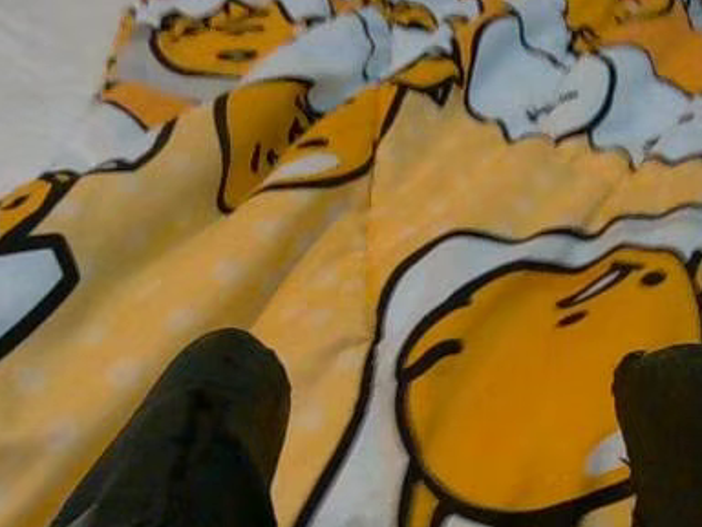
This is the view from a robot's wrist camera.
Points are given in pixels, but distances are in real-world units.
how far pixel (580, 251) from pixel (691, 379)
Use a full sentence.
The distance from pixel (580, 251) to pixel (691, 379) is 26.4 centimeters.
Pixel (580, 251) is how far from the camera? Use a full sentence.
In camera coordinates, pixel (580, 251) has a depth of 34.2 centimeters.
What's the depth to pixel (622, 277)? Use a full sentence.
Measured from the camera, pixel (622, 277) is 32.9 centimeters away.
